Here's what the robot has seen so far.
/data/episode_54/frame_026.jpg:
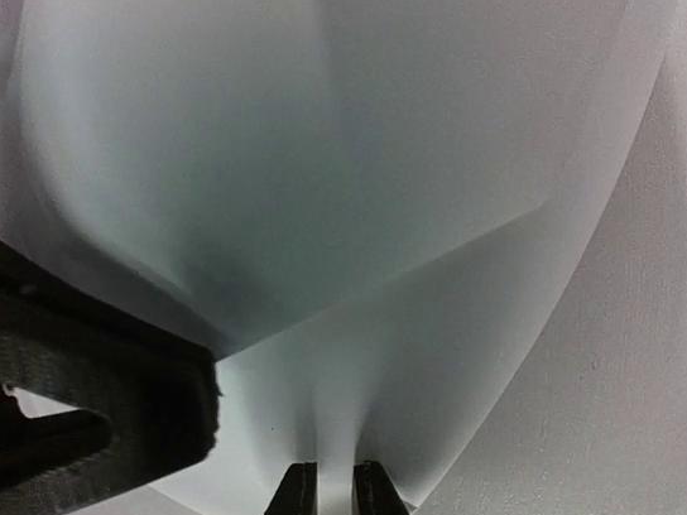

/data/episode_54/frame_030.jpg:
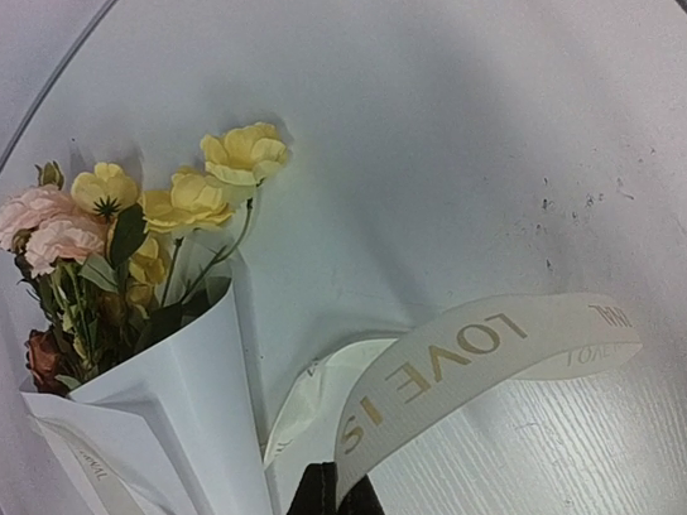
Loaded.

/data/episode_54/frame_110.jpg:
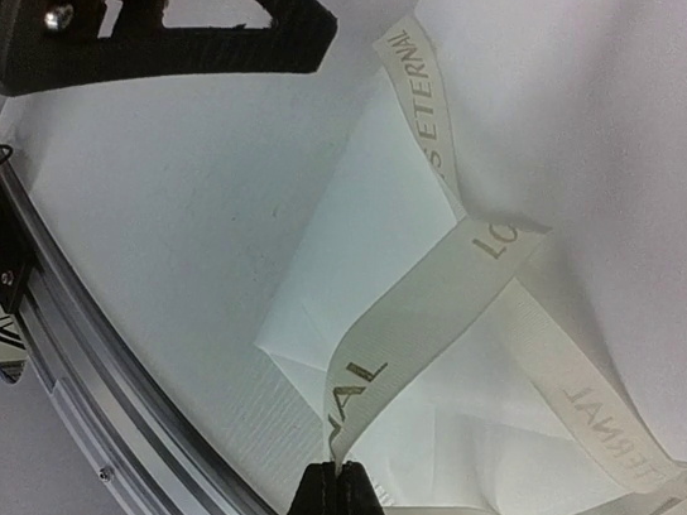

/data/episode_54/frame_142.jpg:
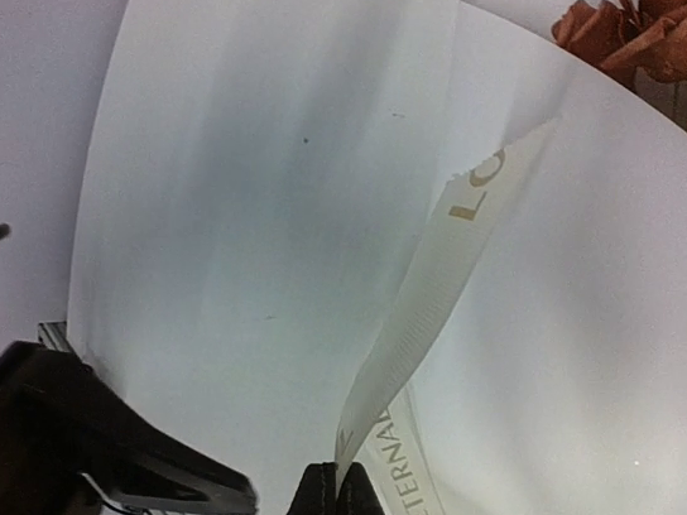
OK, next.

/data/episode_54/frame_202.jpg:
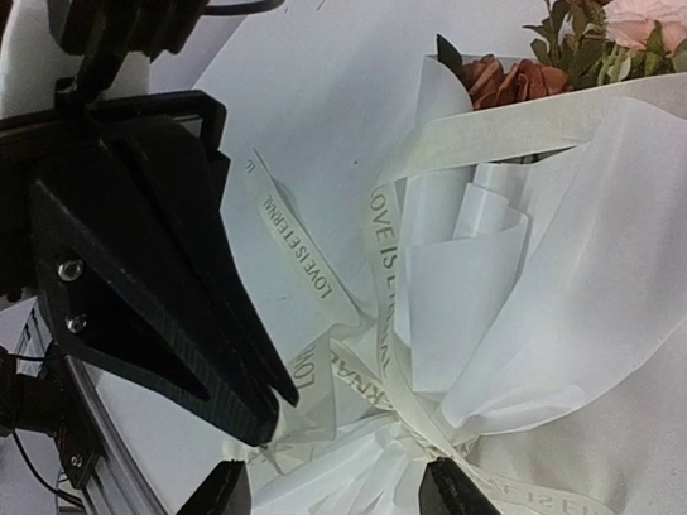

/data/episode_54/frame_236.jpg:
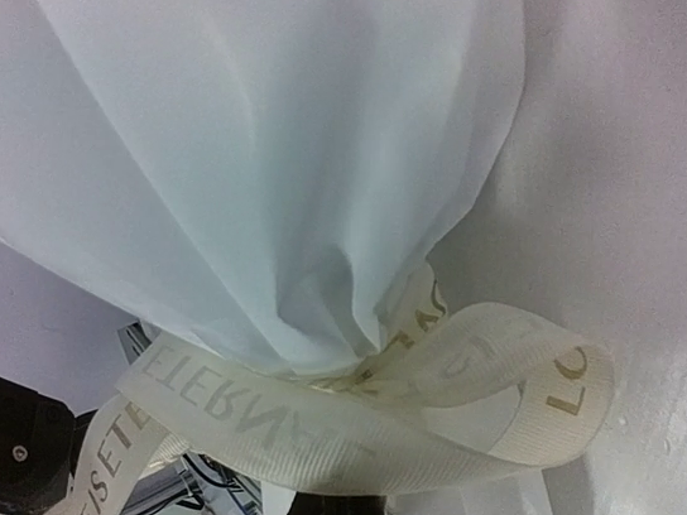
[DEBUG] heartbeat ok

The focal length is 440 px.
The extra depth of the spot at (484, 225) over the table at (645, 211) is 1.4 inches.
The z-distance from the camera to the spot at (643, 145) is 2.9 inches.
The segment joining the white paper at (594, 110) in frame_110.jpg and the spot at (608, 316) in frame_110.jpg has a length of 3.0 inches.
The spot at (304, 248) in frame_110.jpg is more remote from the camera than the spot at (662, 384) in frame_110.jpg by 3.4 inches.
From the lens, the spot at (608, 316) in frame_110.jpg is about 5.4 inches away.
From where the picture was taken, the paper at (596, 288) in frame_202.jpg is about 5.1 inches away.
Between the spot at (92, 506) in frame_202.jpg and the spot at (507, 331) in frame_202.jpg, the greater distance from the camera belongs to the spot at (92, 506) in frame_202.jpg.
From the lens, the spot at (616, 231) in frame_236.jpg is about 3.4 inches away.
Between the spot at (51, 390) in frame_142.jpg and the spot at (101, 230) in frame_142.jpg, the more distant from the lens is the spot at (101, 230) in frame_142.jpg.
